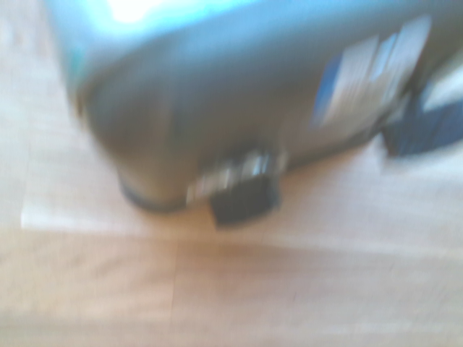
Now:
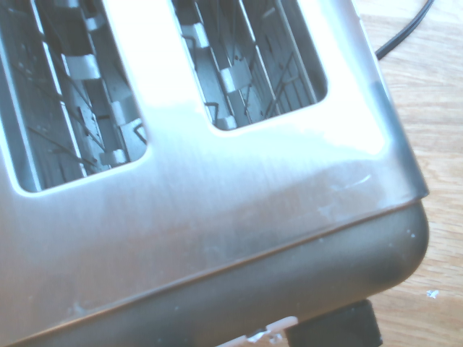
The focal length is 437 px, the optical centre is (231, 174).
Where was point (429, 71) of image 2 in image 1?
out of view
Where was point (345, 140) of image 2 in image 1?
out of view
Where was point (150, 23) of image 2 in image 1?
out of view
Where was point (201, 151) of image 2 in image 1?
out of view
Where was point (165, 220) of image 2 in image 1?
out of view
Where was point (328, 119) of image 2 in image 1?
out of view
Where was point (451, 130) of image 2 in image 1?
out of view
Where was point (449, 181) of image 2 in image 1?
out of view
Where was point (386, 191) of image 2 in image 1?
out of view
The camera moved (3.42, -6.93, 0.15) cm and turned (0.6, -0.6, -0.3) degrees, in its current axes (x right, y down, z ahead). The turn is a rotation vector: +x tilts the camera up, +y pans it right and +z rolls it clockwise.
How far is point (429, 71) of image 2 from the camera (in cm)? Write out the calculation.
Match in image 1: out of view, so can't triangulate
Estimated depth ~ 32.5 cm
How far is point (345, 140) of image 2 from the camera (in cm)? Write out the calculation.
Match in image 1: out of view, so can't triangulate
Estimated depth ~ 13.2 cm
